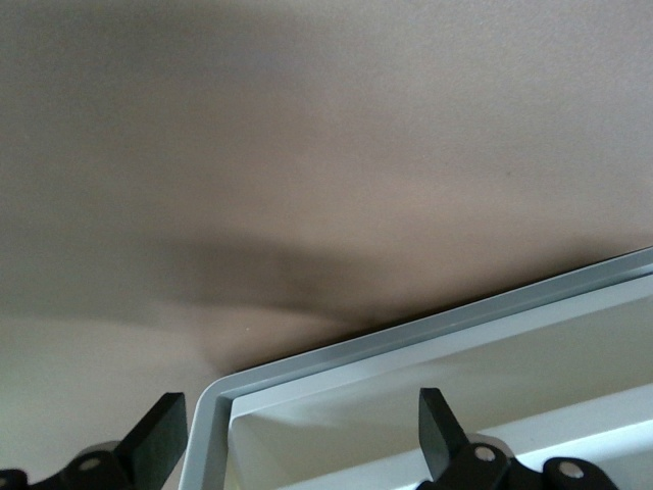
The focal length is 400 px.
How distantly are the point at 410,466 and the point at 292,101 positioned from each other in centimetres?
15.5

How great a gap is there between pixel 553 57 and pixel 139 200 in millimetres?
175

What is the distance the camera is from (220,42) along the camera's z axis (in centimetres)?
13.7

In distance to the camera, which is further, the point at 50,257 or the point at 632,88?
the point at 50,257

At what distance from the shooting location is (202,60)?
0.140 meters

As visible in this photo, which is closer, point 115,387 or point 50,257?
point 50,257

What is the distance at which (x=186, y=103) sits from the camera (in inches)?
5.82

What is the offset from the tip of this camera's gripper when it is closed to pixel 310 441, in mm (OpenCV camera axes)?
(1, 31, 26)

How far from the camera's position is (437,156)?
0.168 metres

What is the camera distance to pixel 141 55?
13.8 centimetres

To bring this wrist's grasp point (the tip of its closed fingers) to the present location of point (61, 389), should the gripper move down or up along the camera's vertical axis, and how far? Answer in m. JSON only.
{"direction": "down", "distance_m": 0.021}

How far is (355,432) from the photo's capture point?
0.616ft

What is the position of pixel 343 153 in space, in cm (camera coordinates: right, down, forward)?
(0.6, -4.0, 16.4)

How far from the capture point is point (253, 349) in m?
0.225

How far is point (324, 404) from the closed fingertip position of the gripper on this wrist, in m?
0.035

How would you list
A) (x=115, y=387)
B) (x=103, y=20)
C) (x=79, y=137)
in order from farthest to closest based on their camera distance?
(x=115, y=387) → (x=79, y=137) → (x=103, y=20)

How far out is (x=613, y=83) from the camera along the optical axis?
0.156 metres

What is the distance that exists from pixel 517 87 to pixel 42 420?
32.2 cm

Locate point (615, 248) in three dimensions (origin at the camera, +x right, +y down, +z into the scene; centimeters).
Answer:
(14.7, 0.0, 20.2)

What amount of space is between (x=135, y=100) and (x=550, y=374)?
0.210 meters

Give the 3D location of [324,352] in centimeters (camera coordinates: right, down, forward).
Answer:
(-0.2, 5.5, 21.1)

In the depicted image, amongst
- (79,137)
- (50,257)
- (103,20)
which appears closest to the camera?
(103,20)

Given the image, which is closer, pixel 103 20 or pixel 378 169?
pixel 103 20

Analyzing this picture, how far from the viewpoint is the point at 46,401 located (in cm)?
23.9

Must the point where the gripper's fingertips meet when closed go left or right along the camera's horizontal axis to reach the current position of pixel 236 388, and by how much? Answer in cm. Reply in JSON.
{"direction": "left", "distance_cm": 4.0}

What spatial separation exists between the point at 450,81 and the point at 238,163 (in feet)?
0.294

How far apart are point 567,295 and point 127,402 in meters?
0.261
